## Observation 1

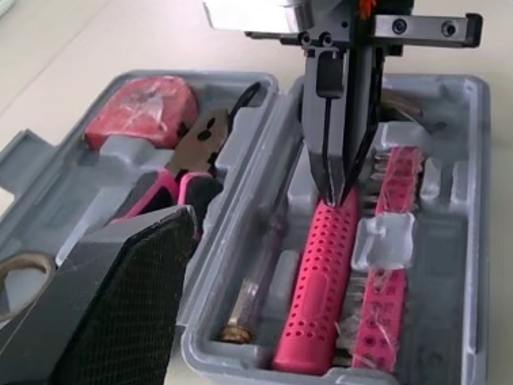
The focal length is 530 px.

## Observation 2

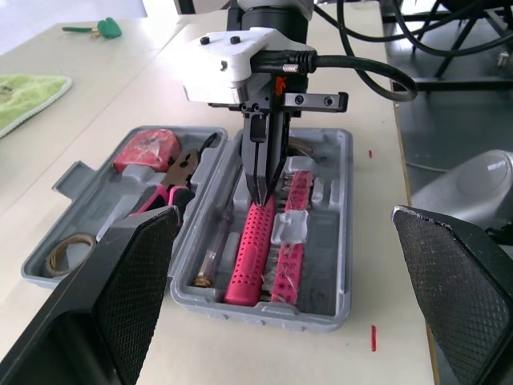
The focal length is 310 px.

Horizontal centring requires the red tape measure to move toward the right.
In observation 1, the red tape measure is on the left.
